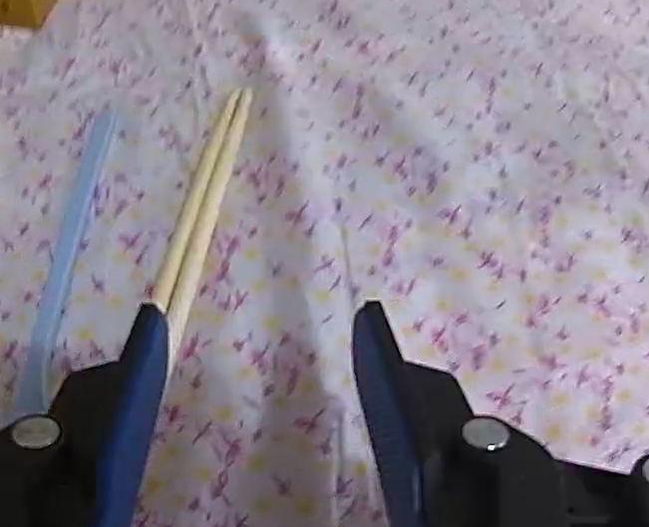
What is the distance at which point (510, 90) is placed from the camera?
0.24 meters

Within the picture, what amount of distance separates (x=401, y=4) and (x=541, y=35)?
0.228 ft

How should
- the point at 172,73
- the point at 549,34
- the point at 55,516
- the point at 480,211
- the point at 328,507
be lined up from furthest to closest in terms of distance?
the point at 549,34, the point at 172,73, the point at 480,211, the point at 328,507, the point at 55,516

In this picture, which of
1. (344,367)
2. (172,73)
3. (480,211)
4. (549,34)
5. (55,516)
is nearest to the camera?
(55,516)

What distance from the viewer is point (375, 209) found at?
20.5 cm

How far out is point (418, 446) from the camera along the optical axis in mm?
84

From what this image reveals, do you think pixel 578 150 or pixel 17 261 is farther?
pixel 578 150

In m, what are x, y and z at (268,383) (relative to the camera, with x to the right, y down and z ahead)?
(-0.015, 0.034, 0.171)

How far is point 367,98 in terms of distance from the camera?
233mm

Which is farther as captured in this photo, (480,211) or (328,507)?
(480,211)

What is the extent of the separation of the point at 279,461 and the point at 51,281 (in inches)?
3.65

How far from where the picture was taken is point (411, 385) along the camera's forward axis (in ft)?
0.32

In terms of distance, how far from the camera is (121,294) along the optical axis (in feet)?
0.60

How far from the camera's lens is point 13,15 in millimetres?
248

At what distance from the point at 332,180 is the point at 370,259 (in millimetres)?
34

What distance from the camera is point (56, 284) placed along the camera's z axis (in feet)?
0.60

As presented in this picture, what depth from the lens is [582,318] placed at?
18.5 cm

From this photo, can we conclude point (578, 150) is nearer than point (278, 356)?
No

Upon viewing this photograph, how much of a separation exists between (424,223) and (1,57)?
201 millimetres

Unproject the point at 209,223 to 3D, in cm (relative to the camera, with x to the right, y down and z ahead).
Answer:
(-3.8, -1.3, 19.9)

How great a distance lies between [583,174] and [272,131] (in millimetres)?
119

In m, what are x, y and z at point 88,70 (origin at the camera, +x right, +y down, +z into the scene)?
(-0.100, -0.081, 0.237)

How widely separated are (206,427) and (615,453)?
0.12 meters
